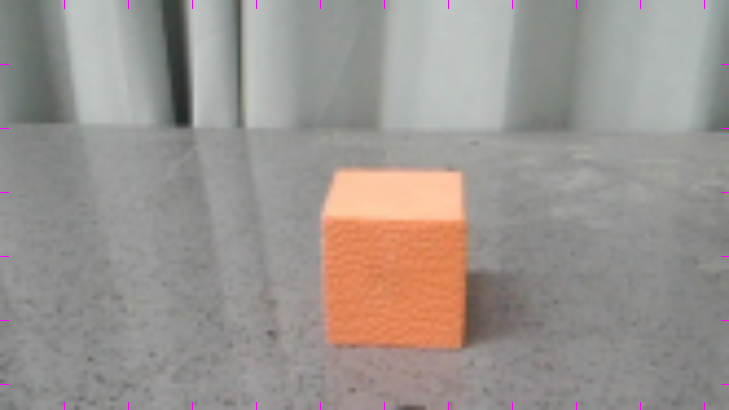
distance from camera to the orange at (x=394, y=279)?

Roughly 0.307 meters.

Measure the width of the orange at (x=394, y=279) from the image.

The orange at (x=394, y=279): about 0.059 meters.

